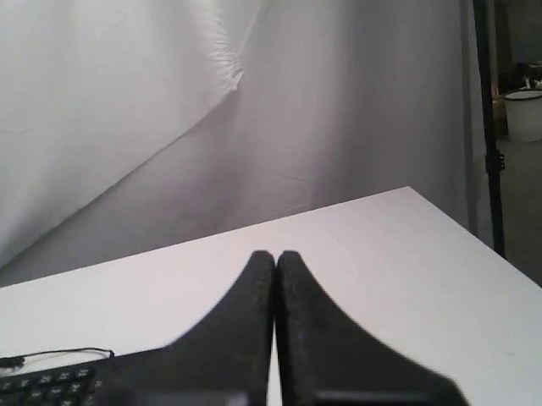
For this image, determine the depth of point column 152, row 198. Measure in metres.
0.799 m
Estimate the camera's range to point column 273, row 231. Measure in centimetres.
61.9 cm
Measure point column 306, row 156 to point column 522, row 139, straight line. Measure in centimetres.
192.3 cm
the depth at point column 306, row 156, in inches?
31.6 in
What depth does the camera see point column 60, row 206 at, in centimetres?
79.0 cm
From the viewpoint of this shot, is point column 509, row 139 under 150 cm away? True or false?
false
